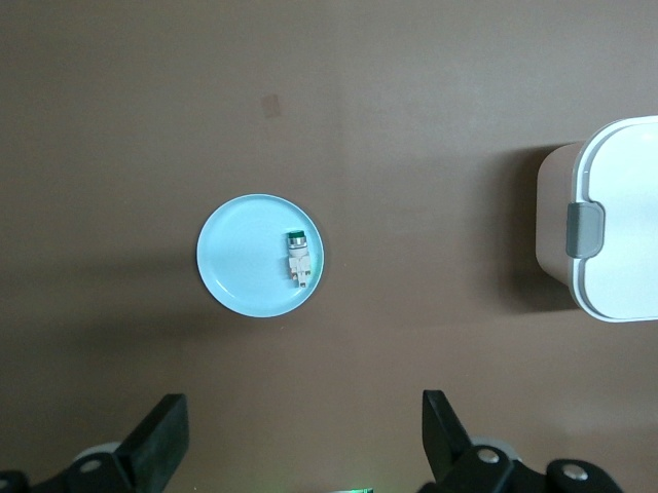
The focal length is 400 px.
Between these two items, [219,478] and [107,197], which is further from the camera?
[219,478]

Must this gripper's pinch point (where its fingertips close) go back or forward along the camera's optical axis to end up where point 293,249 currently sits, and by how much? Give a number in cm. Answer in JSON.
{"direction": "forward", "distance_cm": 40.5}

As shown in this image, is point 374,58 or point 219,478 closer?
point 374,58

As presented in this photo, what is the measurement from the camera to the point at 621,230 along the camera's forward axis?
1.487 feet

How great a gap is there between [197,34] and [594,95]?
0.568 metres

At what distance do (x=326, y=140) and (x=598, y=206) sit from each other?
13.84 inches

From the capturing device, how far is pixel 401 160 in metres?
0.580

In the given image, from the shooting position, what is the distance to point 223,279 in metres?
0.598

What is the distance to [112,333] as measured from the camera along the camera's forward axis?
2.014 feet

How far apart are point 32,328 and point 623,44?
3.170 ft

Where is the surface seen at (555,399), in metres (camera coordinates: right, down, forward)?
(0.374, 0.249, 0.663)

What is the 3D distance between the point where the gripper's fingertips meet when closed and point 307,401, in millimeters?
518

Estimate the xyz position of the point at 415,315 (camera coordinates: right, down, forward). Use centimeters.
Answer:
(13.1, 10.2, 62.6)

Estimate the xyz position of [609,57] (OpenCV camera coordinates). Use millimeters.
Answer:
(393, -276, 561)

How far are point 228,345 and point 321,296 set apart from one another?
0.166m

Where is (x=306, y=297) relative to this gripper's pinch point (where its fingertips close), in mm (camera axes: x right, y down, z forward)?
(-28, 7, 432)

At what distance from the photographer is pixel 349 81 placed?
556 millimetres

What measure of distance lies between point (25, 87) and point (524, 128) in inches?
27.73

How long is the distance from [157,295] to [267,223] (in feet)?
0.667

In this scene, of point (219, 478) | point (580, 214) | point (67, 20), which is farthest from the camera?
point (219, 478)

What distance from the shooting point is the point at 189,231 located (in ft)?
1.930

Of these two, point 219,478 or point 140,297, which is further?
point 219,478

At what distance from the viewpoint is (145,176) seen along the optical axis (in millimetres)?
571

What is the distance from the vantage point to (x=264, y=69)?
1.801 ft

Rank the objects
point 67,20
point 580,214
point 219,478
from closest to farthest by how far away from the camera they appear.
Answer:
point 580,214 < point 67,20 < point 219,478

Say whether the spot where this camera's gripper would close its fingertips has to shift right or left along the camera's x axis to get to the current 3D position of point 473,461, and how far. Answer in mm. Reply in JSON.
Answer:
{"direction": "right", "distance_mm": 47}

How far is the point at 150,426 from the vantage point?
124mm
